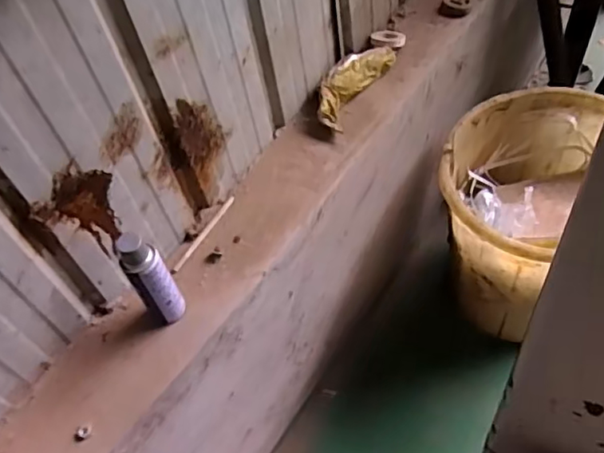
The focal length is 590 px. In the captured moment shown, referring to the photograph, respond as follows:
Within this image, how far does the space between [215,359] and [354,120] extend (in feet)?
1.636

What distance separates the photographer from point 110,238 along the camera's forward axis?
0.845 meters

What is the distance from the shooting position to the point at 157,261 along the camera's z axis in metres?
0.806

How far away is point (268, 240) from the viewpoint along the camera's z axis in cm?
96.2

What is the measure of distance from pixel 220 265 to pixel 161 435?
0.270 m

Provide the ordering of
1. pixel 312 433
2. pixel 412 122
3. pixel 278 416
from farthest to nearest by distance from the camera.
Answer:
pixel 312 433 > pixel 278 416 > pixel 412 122

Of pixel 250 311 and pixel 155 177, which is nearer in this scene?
pixel 155 177

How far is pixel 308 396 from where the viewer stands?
1476 mm

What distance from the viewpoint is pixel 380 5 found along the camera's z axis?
1182mm

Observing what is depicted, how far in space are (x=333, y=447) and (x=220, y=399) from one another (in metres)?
0.547

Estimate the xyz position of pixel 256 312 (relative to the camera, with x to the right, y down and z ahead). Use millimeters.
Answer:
(-75, 142, 980)

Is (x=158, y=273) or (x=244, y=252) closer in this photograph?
(x=158, y=273)

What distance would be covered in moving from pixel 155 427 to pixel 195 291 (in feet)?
0.681

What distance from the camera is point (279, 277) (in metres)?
0.994

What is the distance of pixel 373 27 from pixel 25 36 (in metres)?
0.755

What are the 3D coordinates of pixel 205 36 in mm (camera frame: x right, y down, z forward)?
(-132, -261, 814)

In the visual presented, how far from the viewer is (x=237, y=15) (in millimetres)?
858

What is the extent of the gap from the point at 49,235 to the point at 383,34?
0.774m

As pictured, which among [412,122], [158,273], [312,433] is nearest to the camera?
[158,273]

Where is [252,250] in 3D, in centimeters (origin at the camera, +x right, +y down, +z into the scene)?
(-8.0, 3.9, 95.7)

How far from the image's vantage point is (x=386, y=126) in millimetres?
1109

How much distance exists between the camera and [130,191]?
2.748 ft

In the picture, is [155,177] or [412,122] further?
[412,122]
